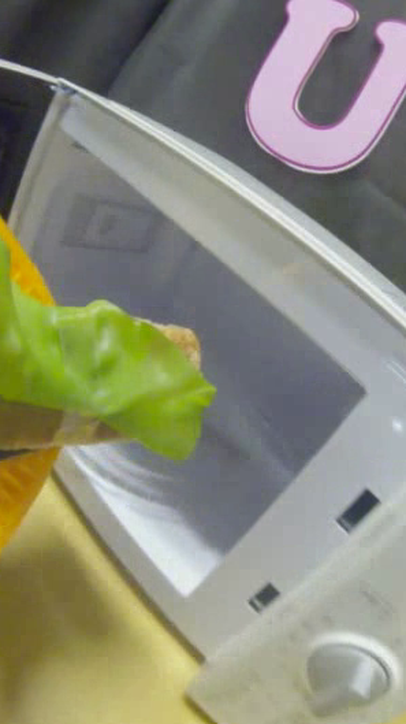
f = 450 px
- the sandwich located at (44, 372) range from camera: 4 inches.
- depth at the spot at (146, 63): 24 inches.
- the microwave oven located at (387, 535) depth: 5 inches.
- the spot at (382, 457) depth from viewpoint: 6 inches.
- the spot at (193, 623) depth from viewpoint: 9 inches.
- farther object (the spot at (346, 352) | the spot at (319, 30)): The spot at (319, 30).
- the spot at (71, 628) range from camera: 9 inches.
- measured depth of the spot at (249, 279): 7 inches.
